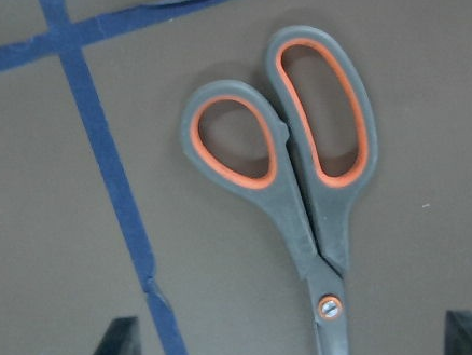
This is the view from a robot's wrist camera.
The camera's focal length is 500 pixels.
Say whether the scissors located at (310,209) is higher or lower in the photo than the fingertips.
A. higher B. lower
A.
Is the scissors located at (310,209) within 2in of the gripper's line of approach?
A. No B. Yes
B.
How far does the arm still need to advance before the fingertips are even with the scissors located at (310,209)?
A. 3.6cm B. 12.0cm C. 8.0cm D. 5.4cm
D.
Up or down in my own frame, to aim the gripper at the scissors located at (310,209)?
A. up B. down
A.
